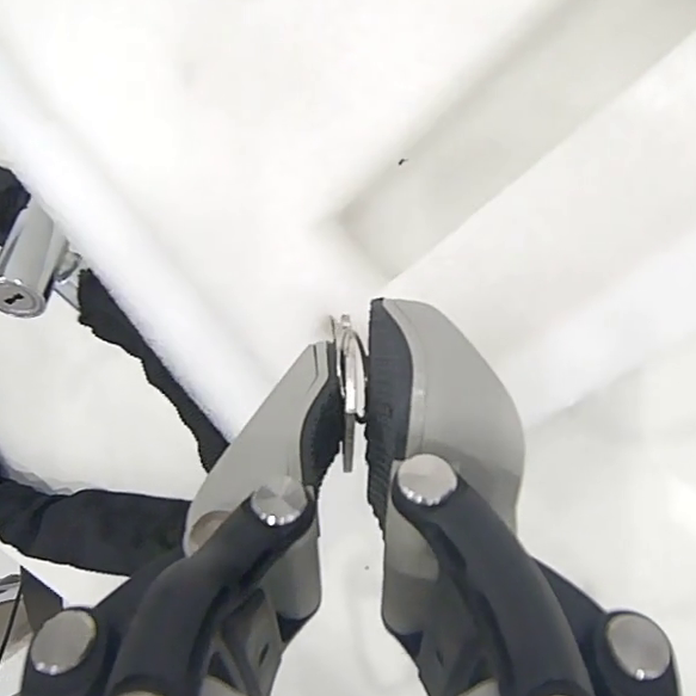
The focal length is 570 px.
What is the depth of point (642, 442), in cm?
16.6
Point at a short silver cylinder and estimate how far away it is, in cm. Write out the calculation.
Pixel: (25, 269)
Opposite edges: (1, 248), (55, 275)
Apparent size = √((55 - 1)² + (275 - 248)²) = 60 px
Physical size ≈ 1.8 cm
Depth = focal length · physical size / apparent size = 570 · 1.8 / 60 = 17.1 cm
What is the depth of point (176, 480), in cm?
23.8
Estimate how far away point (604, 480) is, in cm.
17.4
